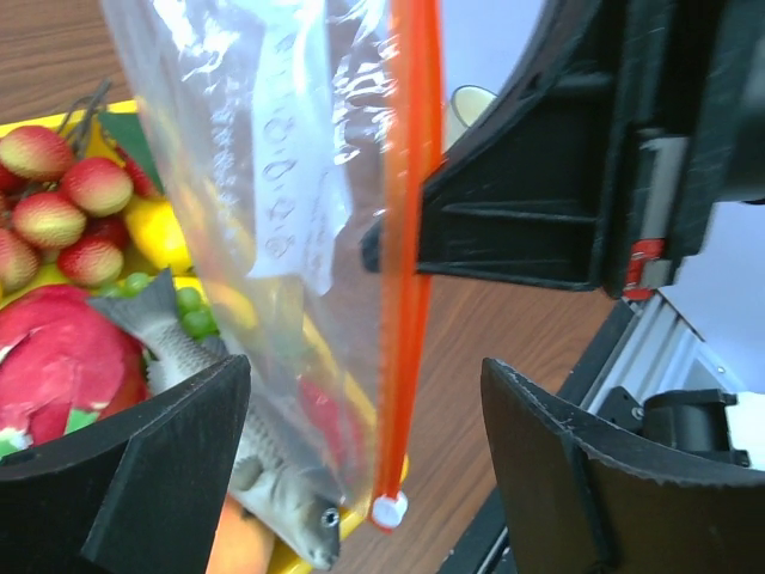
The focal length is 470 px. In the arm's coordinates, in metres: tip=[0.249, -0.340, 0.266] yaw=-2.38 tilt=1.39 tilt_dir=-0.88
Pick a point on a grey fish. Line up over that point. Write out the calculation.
Grey fish: at (267, 484)
Where the gripper would land: (278, 454)
Offset right in the picture ≈ -0.004 m
Offset up in the picture ≈ -0.016 m
Picture right, in the arm's axes = (cos(yaw), sin(yaw)) = (cos(-2.38), sin(-2.38)) = (-0.724, -0.690)
Picture up, in the arm's axes = (-sin(yaw), cos(yaw)) = (0.690, -0.724)
Move = offset right · picture right + offset up · picture up = -0.004 · (-0.724, -0.690) + (-0.016) · (0.690, -0.724) = (-0.008, 0.014) m
Goal = tip + move = (0.249, -0.340) + (-0.008, 0.014) = (0.241, -0.326) m
Length of the move = √((-0.008)² + 0.014²) = 0.016 m
Lined up to begin with (within 0.02 m)? 0.016 < 0.02, so yes
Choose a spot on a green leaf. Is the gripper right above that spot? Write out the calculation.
Green leaf: at (123, 126)
Where the gripper would land: (278, 454)
Offset right in the picture ≈ -0.135 m
Offset up in the picture ≈ 0.210 m
Picture right, in the arm's axes = (cos(yaw), sin(yaw)) = (cos(-2.38), sin(-2.38)) = (-0.724, -0.690)
Picture up, in the arm's axes = (-sin(yaw), cos(yaw)) = (0.690, -0.724)
Move = offset right · picture right + offset up · picture up = -0.135 · (-0.724, -0.690) + 0.210 · (0.690, -0.724) = (0.243, -0.059) m
Goal = tip + move = (0.249, -0.340) + (0.243, -0.059) = (0.492, -0.399) m
Length of the move = √(0.243² + (-0.059)²) = 0.250 m
Lined up (within 0.02 m)? 0.250 ≥ 0.02, so no
